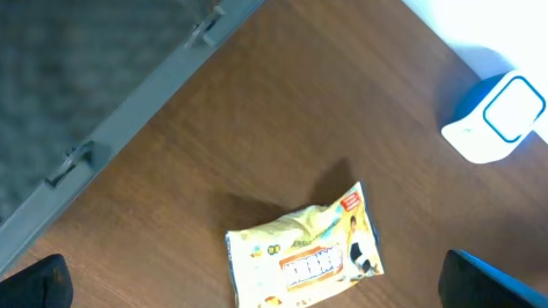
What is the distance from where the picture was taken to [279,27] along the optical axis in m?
0.54

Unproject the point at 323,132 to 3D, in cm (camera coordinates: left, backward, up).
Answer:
(-7.1, -54.2, 3.1)

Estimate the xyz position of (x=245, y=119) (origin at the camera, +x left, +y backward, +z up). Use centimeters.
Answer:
(3.9, -50.5, 4.6)

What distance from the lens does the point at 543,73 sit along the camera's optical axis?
58.5 cm

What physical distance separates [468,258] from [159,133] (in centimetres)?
42.3

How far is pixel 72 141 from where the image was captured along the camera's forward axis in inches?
15.96

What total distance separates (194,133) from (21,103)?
0.637ft

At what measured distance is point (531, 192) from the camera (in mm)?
662

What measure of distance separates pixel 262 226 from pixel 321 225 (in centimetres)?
7.8

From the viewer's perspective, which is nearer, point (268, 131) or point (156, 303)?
point (156, 303)

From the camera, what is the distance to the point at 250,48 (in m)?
0.52

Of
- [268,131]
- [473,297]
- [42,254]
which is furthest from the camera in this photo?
[268,131]

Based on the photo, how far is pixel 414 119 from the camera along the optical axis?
1.959ft

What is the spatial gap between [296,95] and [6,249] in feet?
1.38

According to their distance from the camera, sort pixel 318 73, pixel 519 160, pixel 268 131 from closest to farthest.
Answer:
pixel 268 131 < pixel 318 73 < pixel 519 160

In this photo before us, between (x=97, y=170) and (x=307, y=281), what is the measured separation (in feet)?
1.16

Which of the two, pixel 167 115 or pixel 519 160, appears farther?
pixel 519 160

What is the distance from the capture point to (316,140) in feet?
1.76

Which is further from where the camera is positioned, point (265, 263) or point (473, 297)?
point (265, 263)

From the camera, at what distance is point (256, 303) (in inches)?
17.97

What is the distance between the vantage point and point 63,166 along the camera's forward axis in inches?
6.76

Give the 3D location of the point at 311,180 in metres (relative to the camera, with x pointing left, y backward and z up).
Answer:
(-0.051, -0.527, -0.036)

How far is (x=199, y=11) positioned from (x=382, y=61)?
0.29 metres
